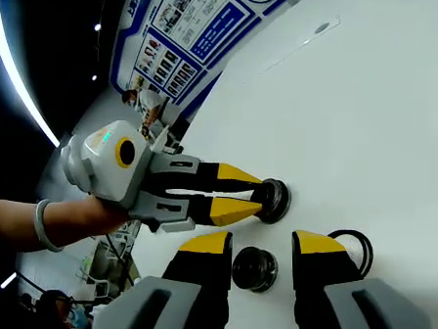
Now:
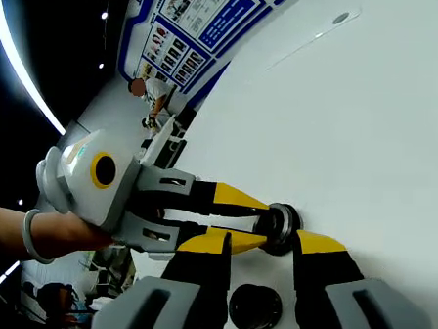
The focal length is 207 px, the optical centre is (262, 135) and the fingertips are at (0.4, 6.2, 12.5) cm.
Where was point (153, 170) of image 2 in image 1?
[164, 156]
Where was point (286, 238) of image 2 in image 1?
[277, 205]
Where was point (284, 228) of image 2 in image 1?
[275, 197]
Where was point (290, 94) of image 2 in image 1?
[280, 95]
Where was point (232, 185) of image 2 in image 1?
[232, 165]
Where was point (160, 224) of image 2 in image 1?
[172, 198]
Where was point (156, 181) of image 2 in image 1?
[167, 164]
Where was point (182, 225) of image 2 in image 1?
[191, 198]
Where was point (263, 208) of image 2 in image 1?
[258, 182]
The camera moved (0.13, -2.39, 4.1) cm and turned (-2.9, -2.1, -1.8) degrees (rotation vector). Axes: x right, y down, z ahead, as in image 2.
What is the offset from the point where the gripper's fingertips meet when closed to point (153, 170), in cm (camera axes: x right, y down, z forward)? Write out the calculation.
Match in image 1: (164, 156)
Lens distortion: too large to triangulate
Depth by eye ~ 17.8 cm
Right of the camera ~ -10.4 cm
Down from the camera ~ 3.4 cm
From the fingertips = (right, down, depth) - fingertips = (-10.4, 3.4, 17.8) - (0.4, 6.2, 12.5) = (-10.8, -2.8, 5.3) cm
Between the fingers? no
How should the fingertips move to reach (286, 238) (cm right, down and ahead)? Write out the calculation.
Match in image 1: (277, 205)
Lens distortion: too large to triangulate
Depth by eye ~ 14.2 cm
Right of the camera ~ 1.9 cm
Down from the camera ~ 7.7 cm
From the fingertips = (right, down, depth) - fingertips = (1.9, 7.7, 14.2) - (0.4, 6.2, 12.5) = (1.5, 1.5, 1.7) cm
Between the fingers? no
